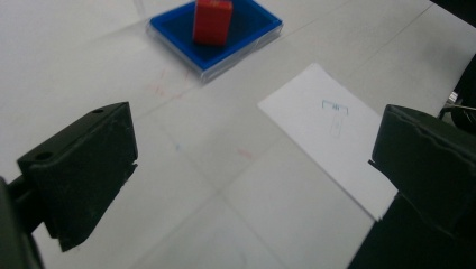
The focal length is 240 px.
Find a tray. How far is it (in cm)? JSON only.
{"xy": [168, 34], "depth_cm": 24.4}
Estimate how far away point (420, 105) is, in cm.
30.0
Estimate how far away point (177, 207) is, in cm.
17.7
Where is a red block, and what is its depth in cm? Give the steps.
Pixel: (212, 20)
Opposite edges: (194, 20), (229, 24)
Apparent size = √((229 - 194)² + (24 - 20)²) = 35 px
Actual size ≈ 3.3 cm
Distance = focal length · actual size / apparent size = 240 · 3.3 / 35 = 22.6 cm
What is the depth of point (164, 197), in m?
0.178
